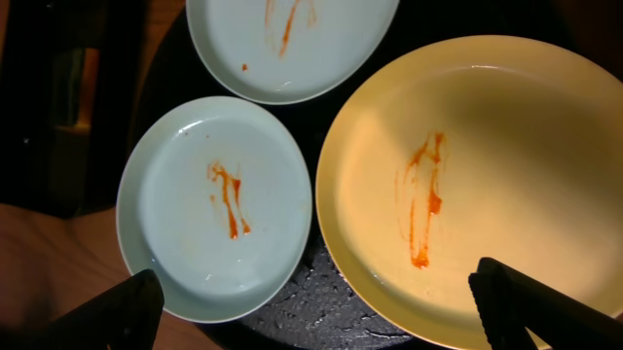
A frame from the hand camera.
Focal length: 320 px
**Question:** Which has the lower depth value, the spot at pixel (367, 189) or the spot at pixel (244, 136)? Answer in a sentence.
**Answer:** Pretty sure it's the spot at pixel (367, 189).

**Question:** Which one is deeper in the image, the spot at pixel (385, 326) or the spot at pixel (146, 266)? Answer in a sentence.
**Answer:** The spot at pixel (146, 266) is further.

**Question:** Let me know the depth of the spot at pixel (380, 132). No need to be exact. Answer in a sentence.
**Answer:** That's 225mm.

